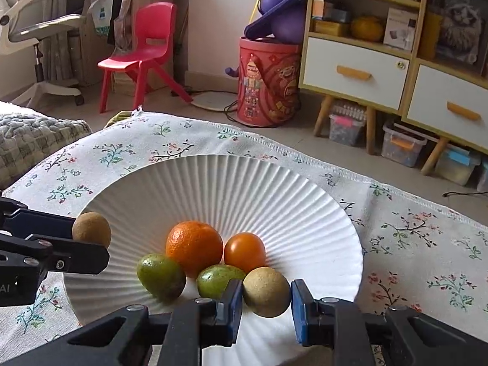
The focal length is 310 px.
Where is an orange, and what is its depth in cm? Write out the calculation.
Pixel: (195, 244)
Edges: (174, 226), (213, 264)
Size in the image = √((213 - 174)² + (264 - 226)²) = 54 px
Physical size ≈ 3.8 cm
Depth = focal length · physical size / size in the image = 310 · 3.8 / 54 = 21.8 cm
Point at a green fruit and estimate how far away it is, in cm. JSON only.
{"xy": [160, 274], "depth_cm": 18.4}
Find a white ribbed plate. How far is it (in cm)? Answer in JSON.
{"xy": [309, 236], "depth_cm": 23.7}
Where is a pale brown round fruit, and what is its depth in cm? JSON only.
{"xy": [90, 227], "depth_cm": 16.4}
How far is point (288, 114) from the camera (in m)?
1.23
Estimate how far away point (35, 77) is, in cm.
131.4
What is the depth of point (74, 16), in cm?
116.0
